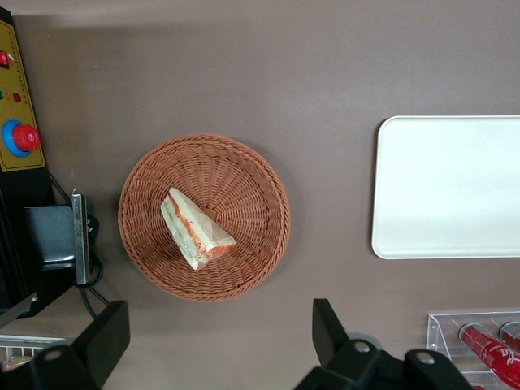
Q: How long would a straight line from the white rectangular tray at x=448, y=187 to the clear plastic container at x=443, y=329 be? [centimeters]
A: approx 29.7 cm
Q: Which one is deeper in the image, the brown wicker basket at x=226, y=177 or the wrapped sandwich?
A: The brown wicker basket, it's more distant.
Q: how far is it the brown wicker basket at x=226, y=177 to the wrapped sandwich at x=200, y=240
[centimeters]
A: Looks like 13.3 cm.
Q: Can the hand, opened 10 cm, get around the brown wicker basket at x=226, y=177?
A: no
